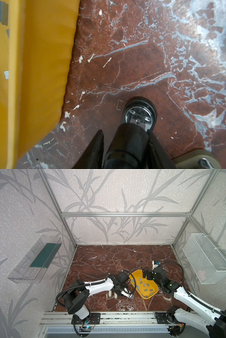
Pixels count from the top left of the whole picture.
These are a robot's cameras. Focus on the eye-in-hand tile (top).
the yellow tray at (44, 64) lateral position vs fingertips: Left: 6.7 centimeters.
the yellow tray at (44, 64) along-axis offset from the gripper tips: 2.2 centimeters.
